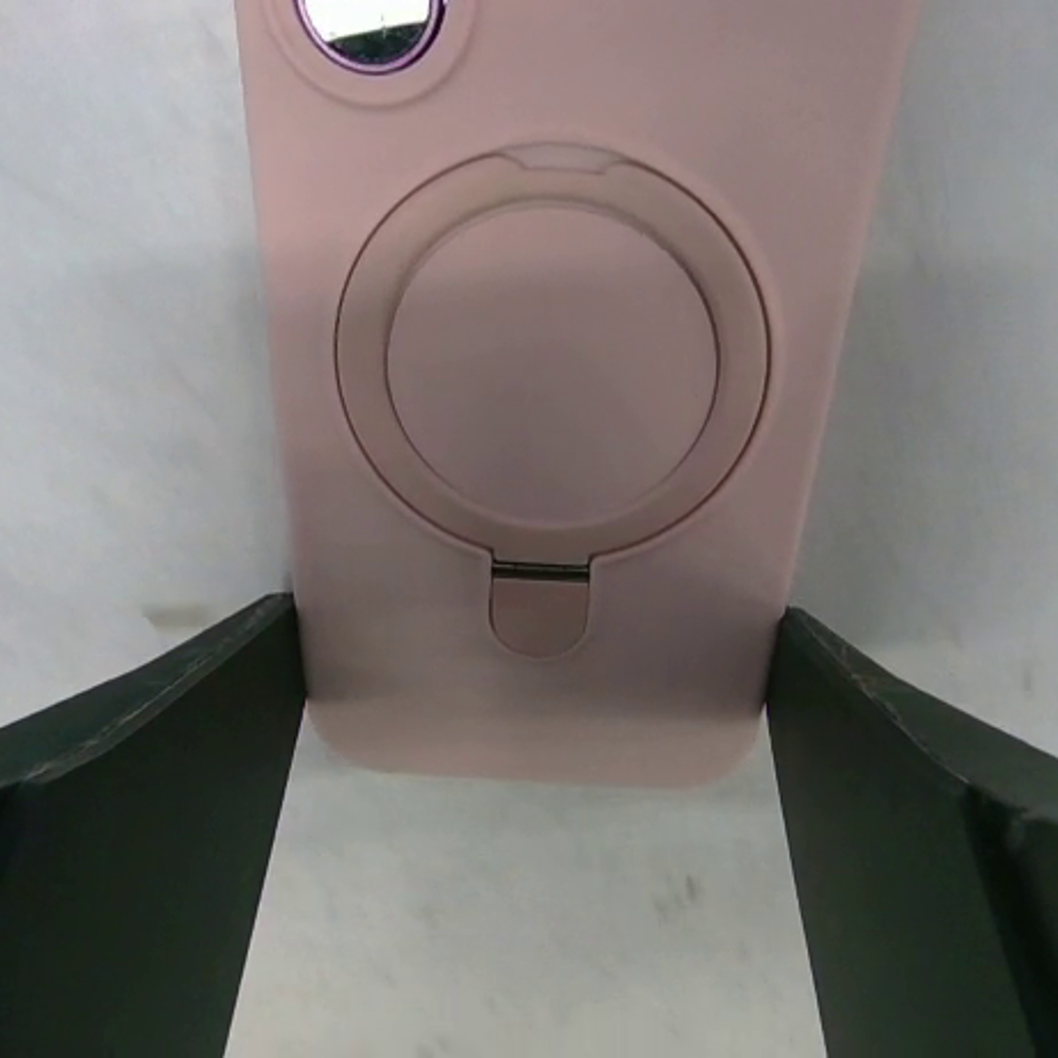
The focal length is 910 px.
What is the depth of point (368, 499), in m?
0.12
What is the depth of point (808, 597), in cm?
14.8
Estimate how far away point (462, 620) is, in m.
0.13
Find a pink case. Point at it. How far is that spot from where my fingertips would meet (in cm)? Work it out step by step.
Where the fingertips would meet: at (534, 621), depth ≈ 14.9 cm
Pink case: at (561, 244), depth ≈ 10.6 cm
Forward = object depth − fingertip depth = 10.6 − 14.9 = -4.3 cm
Right of the fingertips ≈ 0.5 cm
Down from the fingertips ≈ -4.9 cm
Straight-line distance = √(forward² + right² + down²) = √((-4.3)² + 0.5² + (-4.9)²) = 6.5 cm
